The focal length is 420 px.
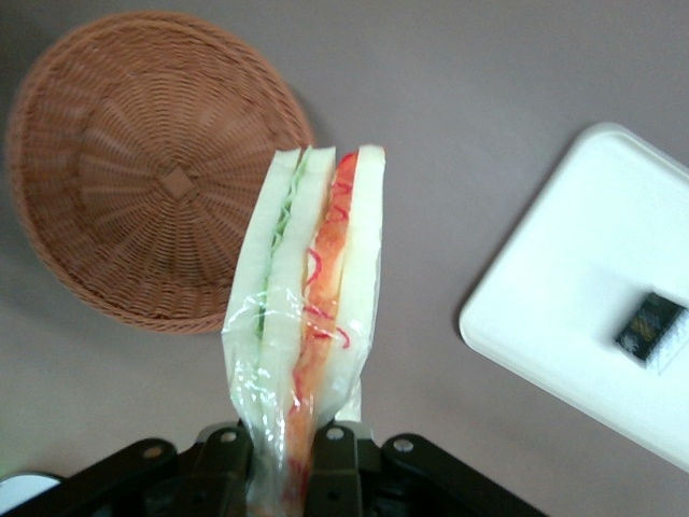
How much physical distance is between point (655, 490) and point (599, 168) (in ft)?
1.331

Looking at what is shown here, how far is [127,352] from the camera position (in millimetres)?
491

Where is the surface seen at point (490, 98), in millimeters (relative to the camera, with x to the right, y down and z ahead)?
(141, -163, 409)

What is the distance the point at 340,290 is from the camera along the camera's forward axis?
13.5 centimetres

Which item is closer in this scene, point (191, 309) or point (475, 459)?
point (191, 309)

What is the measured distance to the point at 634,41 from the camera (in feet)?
1.290

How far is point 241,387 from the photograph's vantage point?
0.124 m

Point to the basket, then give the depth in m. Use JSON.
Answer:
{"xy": [129, 162], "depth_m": 0.429}

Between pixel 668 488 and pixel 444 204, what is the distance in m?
0.452

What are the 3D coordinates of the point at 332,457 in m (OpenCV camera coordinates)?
(-0.004, 0.047, 0.102)

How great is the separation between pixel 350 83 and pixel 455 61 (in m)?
0.104

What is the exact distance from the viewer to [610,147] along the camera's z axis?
41.5cm

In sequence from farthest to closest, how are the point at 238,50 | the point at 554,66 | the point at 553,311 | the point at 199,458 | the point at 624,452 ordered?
the point at 624,452 > the point at 553,311 > the point at 554,66 > the point at 238,50 > the point at 199,458

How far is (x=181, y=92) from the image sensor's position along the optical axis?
407 mm

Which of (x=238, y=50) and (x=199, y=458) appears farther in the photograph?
(x=238, y=50)

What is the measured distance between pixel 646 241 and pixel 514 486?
33.0 centimetres

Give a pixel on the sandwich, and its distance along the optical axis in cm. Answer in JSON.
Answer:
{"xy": [306, 313], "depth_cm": 12.9}

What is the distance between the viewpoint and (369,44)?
0.401 metres

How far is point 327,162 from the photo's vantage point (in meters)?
0.169
